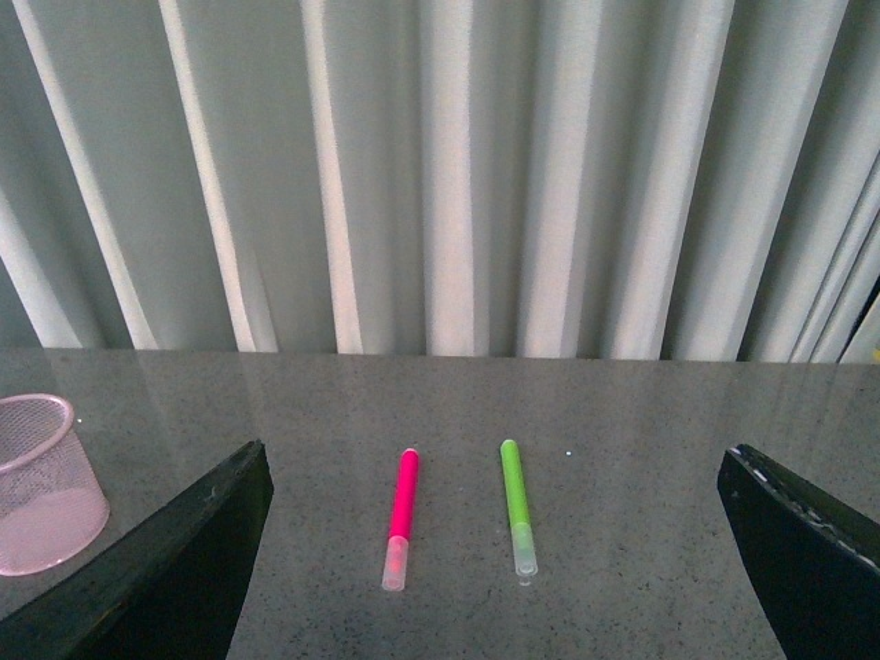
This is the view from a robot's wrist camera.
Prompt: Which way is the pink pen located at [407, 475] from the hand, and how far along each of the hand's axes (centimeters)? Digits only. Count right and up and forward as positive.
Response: [-3.7, -26.1, +26.4]

